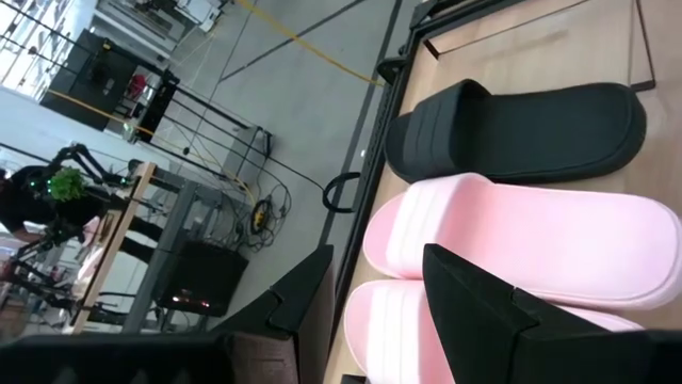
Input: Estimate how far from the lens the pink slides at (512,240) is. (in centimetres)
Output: 26.3 cm
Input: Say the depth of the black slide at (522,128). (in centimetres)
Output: 29.9 cm
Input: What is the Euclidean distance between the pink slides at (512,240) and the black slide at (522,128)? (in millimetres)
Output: 103 mm
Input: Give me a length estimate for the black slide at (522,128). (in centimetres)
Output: 23.8 cm
